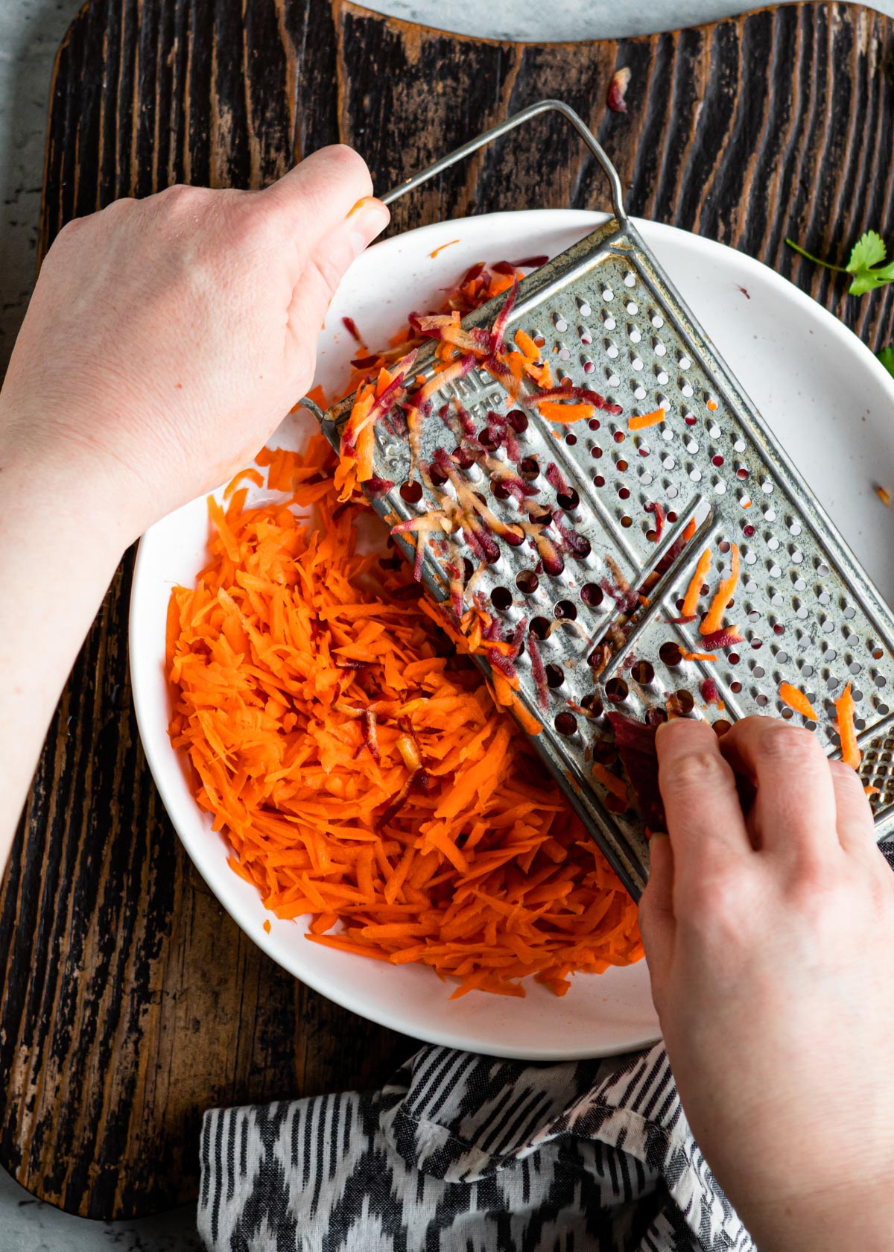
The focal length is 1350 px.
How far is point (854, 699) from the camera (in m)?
0.421
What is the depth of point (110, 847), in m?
0.453
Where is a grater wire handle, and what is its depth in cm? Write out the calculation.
Location: (501, 133)
Edges: (381, 198), (601, 148)
Size in the image = √((601 − 381)² + (198 − 148)²) = 226 px
True size ≈ 7.0 cm
Distance from the camera = focal length × true size ÷ size in the image = 1350 × 7.0 ÷ 226 = 41.8 cm
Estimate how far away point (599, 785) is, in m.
0.413
